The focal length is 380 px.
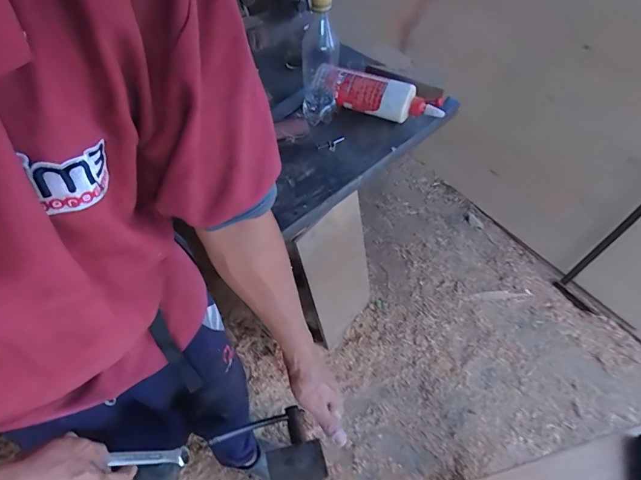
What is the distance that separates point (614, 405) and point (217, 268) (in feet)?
4.547

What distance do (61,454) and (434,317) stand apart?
1.286m

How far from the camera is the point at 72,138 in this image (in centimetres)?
19.0

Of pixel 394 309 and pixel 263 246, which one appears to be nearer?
pixel 263 246

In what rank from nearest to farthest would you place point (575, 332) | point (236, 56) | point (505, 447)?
point (236, 56), point (505, 447), point (575, 332)

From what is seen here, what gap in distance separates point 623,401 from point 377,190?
1.144 meters

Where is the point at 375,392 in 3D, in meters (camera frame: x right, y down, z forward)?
(0.178, 0.508, 1.282)

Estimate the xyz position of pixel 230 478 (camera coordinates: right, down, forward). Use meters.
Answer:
(-0.265, 0.701, 1.092)

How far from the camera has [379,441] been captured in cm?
119.0

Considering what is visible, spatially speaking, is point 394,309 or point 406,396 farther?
point 394,309

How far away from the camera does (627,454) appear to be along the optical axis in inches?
21.20

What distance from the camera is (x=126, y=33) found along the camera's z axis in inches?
7.46

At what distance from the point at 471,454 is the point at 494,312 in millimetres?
493

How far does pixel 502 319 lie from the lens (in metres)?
1.435

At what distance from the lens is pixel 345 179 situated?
0.631m

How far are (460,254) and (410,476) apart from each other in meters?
0.851

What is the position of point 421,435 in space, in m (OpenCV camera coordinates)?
(0.310, 0.611, 1.218)

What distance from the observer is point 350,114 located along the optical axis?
754mm

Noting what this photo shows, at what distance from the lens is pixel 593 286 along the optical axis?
1.703 meters

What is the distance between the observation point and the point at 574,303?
148.2cm

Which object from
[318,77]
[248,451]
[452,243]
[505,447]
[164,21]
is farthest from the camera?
[452,243]

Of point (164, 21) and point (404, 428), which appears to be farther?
point (404, 428)

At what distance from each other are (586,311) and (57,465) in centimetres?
164.2
